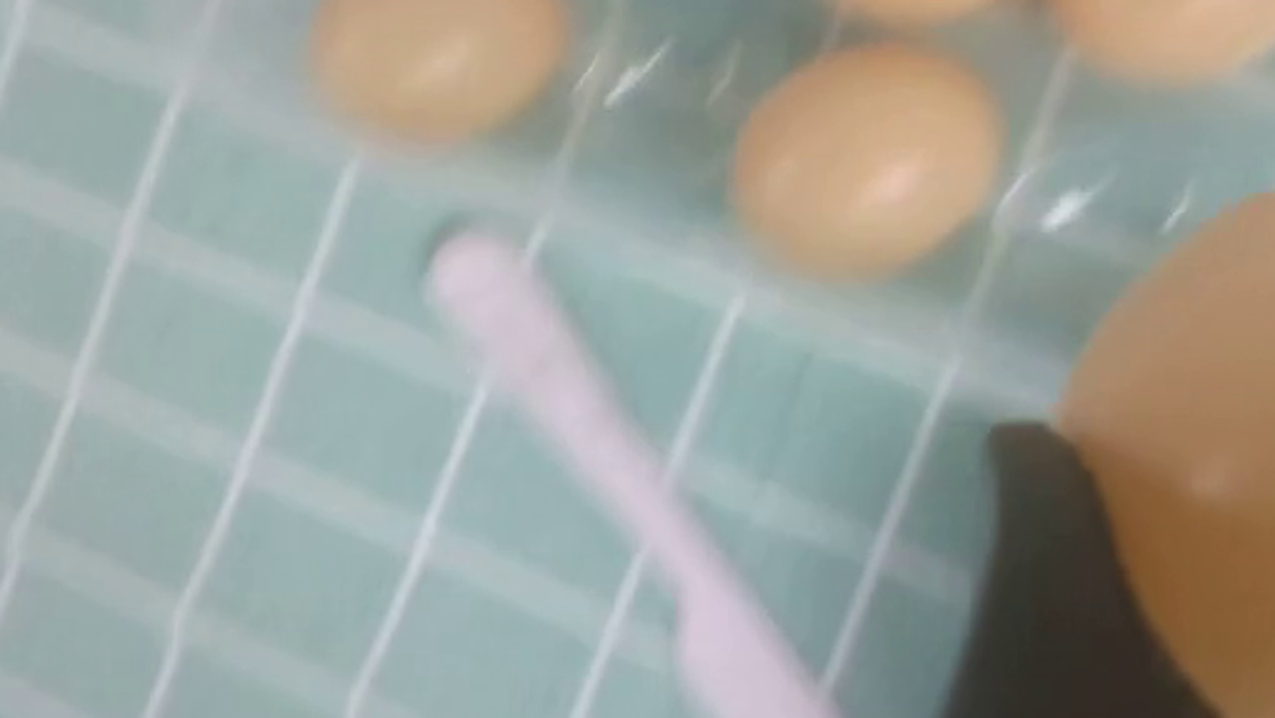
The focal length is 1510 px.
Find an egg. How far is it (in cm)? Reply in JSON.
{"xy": [871, 156], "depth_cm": 27.7}
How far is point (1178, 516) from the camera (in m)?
0.112
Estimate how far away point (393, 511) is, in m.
0.343
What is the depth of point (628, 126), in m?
0.332
